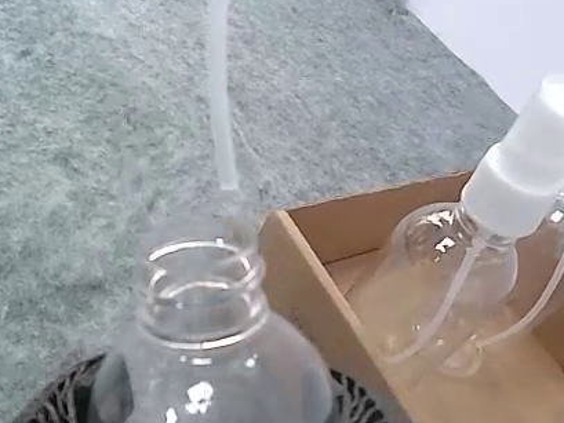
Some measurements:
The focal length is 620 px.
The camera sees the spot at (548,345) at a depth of 14 inches.
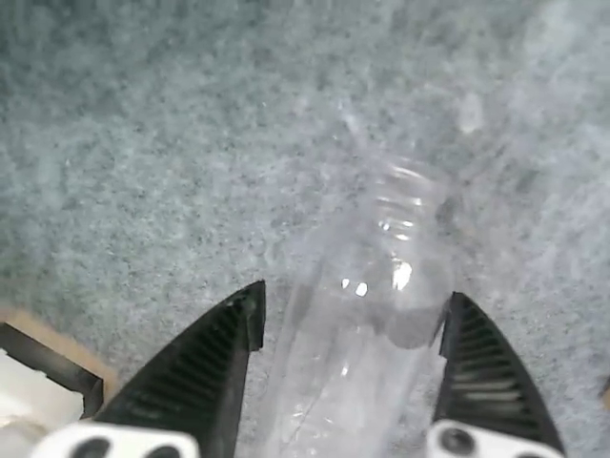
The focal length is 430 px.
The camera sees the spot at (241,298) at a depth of 5 inches.
